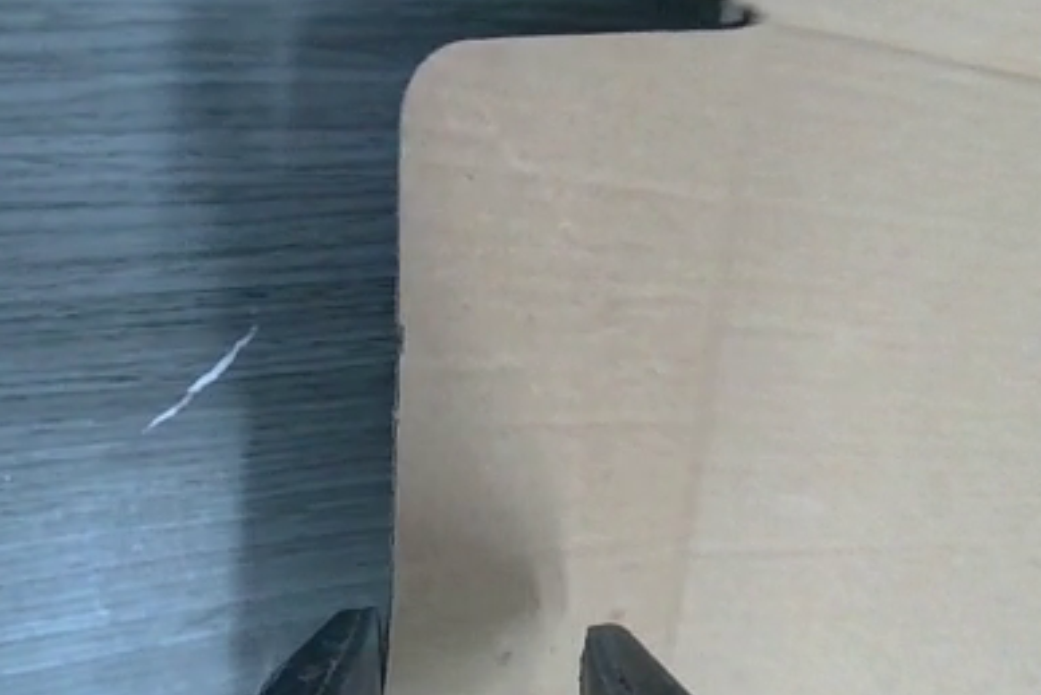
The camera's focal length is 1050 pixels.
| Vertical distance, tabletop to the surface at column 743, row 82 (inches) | 0.8 |
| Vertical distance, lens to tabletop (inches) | 7.0 |
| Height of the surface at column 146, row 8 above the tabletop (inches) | 0.0 |
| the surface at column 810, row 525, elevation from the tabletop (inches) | 1.3 |
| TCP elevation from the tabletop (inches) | 2.3 |
